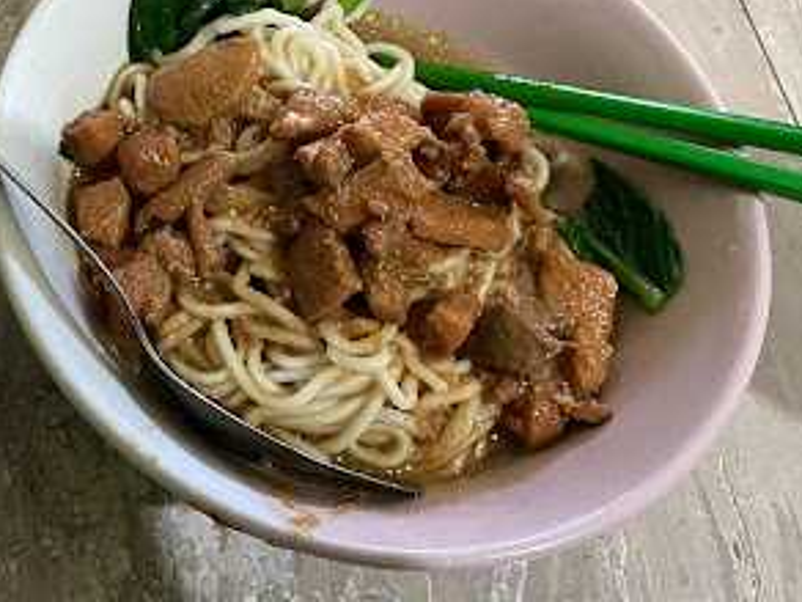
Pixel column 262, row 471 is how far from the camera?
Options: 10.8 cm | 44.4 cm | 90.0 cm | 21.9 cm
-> 44.4 cm
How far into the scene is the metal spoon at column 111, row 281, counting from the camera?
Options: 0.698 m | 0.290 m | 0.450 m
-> 0.450 m
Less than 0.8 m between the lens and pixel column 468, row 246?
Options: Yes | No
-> Yes
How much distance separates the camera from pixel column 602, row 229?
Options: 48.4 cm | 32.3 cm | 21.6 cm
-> 48.4 cm
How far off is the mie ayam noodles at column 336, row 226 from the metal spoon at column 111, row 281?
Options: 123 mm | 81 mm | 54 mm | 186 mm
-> 54 mm
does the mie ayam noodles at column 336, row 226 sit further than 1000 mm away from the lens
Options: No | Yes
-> No
